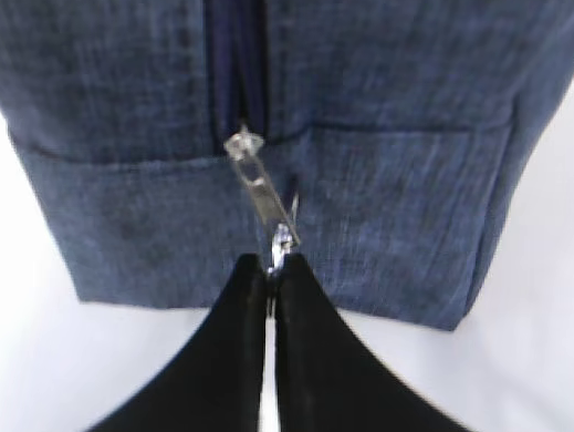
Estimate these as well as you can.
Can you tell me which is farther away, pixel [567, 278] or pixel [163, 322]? pixel [163, 322]
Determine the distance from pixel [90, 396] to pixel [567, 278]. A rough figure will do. about 16 centimeters
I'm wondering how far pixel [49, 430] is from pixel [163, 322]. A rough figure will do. about 5 centimeters
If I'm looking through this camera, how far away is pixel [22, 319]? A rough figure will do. about 21 centimeters
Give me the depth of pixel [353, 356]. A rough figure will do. about 8 centimeters
